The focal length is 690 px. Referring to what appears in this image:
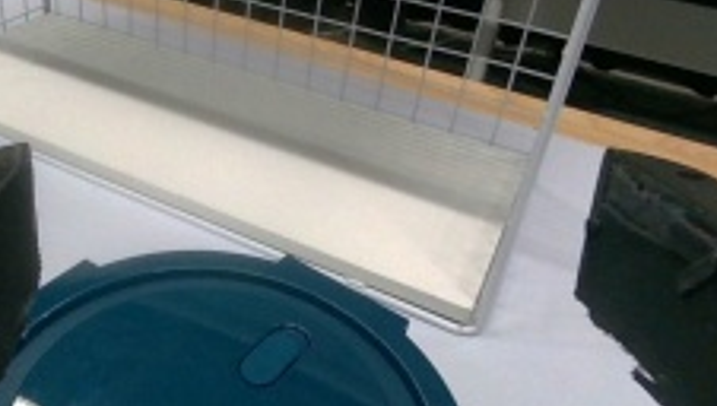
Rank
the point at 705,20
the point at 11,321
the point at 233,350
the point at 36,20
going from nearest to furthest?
1. the point at 11,321
2. the point at 233,350
3. the point at 36,20
4. the point at 705,20

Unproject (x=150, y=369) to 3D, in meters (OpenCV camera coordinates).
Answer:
(-0.061, 0.049, 0.198)

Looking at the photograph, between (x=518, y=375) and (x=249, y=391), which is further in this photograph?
(x=518, y=375)

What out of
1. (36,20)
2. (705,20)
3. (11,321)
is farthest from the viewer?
(705,20)

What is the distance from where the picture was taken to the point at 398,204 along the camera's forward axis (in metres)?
0.39

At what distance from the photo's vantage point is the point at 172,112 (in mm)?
430

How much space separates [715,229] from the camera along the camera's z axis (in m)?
0.08

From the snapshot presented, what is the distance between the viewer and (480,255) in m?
0.36

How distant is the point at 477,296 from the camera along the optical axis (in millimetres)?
336

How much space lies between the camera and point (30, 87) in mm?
426

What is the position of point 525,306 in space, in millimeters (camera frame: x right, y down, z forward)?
(78, 49, 359)

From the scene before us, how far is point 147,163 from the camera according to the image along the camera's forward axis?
1.246ft

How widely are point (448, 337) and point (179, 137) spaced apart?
0.19 metres

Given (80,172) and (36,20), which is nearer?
(80,172)

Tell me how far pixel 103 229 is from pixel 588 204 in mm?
283

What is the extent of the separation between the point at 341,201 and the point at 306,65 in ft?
0.58

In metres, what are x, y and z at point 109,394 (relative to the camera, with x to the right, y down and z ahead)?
(-0.070, 0.054, 0.188)

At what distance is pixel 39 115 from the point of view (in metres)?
0.40

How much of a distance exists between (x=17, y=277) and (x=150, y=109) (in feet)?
1.20

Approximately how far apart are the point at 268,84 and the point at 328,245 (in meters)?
0.18

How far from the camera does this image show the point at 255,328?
218 mm

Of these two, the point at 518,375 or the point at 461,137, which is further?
the point at 461,137

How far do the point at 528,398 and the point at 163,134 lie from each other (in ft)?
0.79
